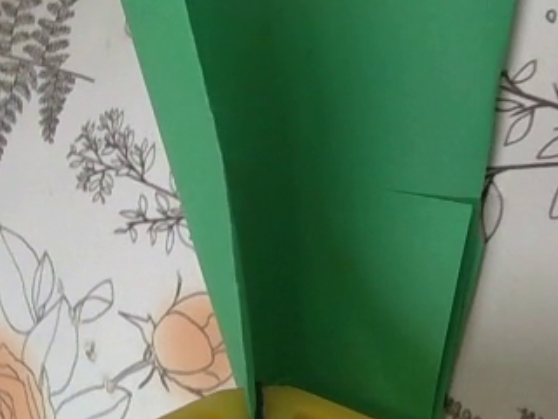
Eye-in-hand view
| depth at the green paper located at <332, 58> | 10.2 cm |
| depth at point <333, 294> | 9.9 cm |
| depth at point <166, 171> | 12.4 cm |
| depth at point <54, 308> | 13.3 cm |
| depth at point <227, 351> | 10.3 cm |
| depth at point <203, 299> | 11.4 cm |
